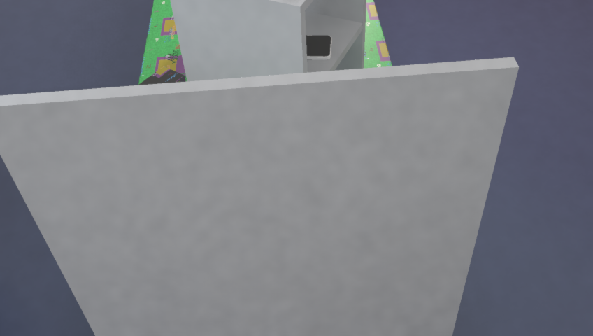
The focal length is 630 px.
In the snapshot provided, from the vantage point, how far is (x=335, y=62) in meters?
1.19

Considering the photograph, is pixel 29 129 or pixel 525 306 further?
pixel 525 306

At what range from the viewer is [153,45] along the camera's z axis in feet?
5.38

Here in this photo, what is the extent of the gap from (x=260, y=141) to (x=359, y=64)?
61.5 cm

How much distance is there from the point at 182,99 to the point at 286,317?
0.50 m

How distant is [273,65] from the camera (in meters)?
1.07

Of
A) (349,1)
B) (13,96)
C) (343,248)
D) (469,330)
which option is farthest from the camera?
(469,330)

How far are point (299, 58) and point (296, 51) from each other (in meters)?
0.01

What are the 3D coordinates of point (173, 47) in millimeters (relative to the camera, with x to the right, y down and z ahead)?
(-317, -310, 1629)

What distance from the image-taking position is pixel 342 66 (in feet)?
4.53

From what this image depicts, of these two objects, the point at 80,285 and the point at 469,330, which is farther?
the point at 469,330

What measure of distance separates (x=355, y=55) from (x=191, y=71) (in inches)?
14.50

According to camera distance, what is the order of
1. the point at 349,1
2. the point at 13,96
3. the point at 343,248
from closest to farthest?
the point at 13,96 < the point at 343,248 < the point at 349,1

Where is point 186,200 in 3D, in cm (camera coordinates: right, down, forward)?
(-15.1, 4.5, 87.0)

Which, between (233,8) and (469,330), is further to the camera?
(469,330)

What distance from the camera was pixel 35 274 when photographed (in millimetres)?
2148

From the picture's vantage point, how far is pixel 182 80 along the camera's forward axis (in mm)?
1419

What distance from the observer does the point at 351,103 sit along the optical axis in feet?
2.52

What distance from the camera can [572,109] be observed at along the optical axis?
2.61 metres

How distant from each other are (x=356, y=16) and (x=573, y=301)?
1248 millimetres

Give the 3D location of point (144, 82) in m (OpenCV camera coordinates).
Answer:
(-0.337, -0.190, 1.406)

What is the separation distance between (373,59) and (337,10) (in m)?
0.29

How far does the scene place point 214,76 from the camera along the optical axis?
1.16 m
